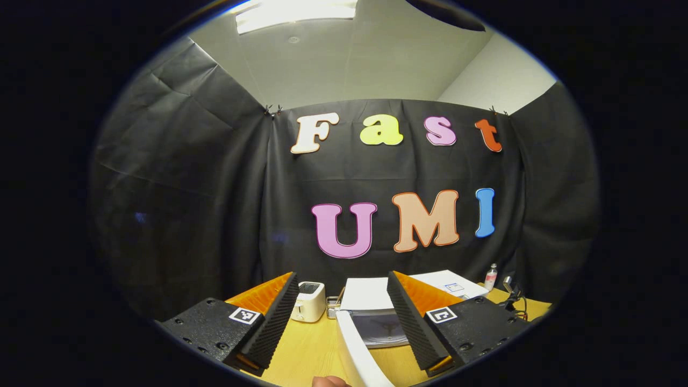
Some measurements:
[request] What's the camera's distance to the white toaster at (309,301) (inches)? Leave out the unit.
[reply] 20.0
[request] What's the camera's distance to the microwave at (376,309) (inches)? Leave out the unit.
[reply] 13.0
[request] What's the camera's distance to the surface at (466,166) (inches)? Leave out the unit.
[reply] 29.1
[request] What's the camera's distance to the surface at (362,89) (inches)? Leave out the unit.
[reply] 76.7
